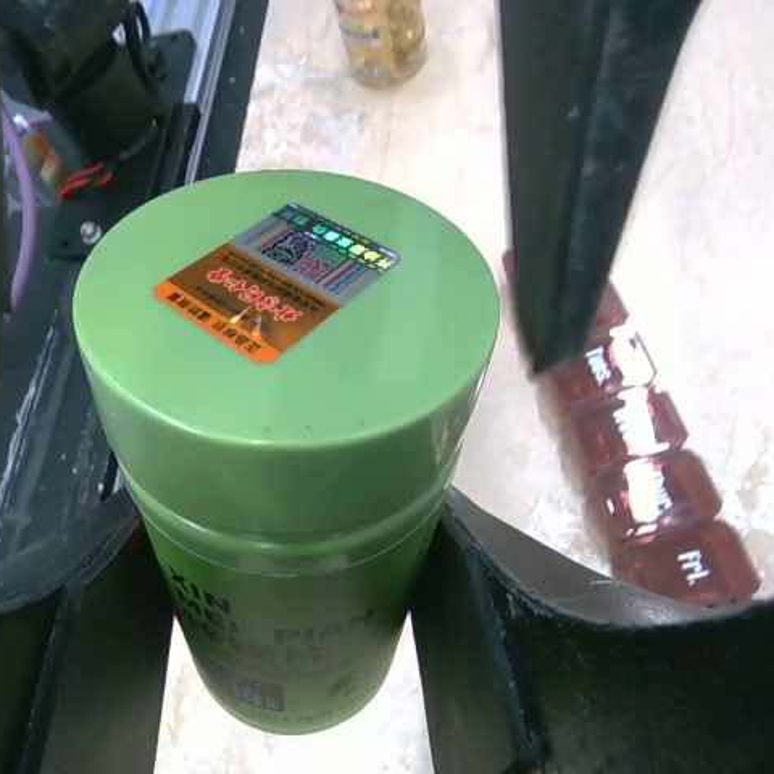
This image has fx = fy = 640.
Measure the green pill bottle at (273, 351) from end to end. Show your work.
Physical span ≈ 7.8 cm
Edge pixels: (185, 632), (329, 174)
Span in pixels = √((329 − 185)² + (632 − 174)²) = 480 px
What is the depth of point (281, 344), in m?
0.070
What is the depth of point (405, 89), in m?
0.395
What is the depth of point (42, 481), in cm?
35.1
